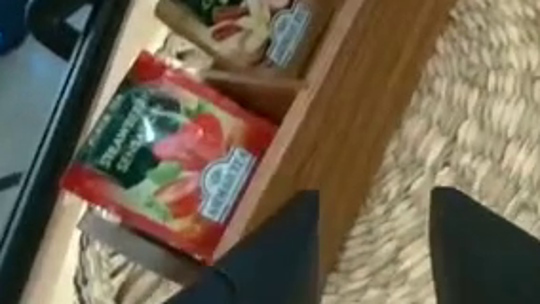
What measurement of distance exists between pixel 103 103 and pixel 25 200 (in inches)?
3.31

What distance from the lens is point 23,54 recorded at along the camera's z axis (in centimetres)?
314.3

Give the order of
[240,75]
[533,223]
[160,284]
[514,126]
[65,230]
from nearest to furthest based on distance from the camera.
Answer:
[533,223]
[514,126]
[240,75]
[160,284]
[65,230]

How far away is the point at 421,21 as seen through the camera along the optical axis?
0.837 ft

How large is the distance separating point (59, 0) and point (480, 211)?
486 millimetres

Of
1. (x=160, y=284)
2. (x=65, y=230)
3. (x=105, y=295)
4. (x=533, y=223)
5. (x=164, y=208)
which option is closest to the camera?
(x=533, y=223)

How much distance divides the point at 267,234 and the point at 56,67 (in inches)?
114.35

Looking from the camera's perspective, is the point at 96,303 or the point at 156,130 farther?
the point at 96,303

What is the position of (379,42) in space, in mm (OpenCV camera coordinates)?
(44, -44, 240)

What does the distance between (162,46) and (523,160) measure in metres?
0.281

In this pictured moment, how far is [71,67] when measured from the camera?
18.74 inches

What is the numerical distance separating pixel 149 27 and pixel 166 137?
22.9cm

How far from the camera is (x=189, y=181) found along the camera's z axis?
26.0 cm

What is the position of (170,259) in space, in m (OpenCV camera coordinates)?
(-0.036, 0.039, 0.236)

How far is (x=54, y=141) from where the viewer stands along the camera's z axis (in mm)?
440

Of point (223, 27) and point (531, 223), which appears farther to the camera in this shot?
point (223, 27)

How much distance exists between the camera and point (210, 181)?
0.262m

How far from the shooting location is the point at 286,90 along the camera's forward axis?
23.9 cm

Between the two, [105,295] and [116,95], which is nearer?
[116,95]

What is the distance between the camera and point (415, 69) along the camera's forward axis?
0.257m

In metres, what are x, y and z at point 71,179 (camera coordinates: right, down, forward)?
(-0.078, 0.010, 0.252)

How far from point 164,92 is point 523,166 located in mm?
147

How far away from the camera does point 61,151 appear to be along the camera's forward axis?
43.8 cm
